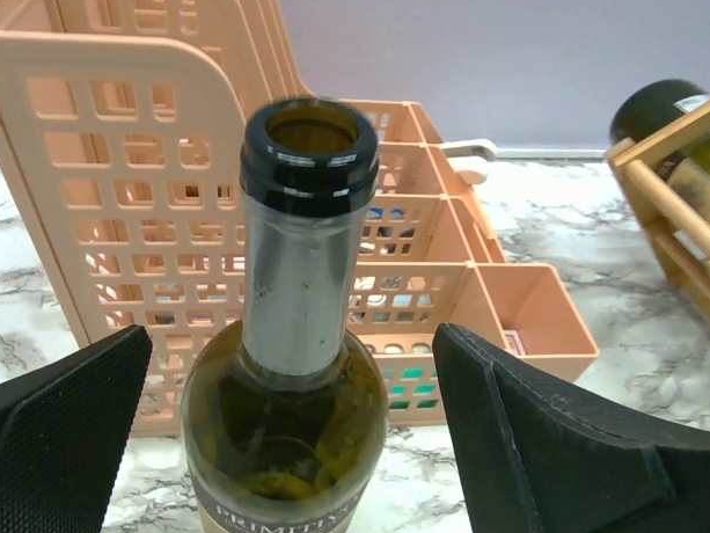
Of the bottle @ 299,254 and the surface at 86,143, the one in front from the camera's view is the bottle @ 299,254.
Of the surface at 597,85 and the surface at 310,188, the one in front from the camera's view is the surface at 310,188.
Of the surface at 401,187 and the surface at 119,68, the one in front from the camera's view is the surface at 119,68.
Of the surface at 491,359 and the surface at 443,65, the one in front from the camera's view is the surface at 491,359.
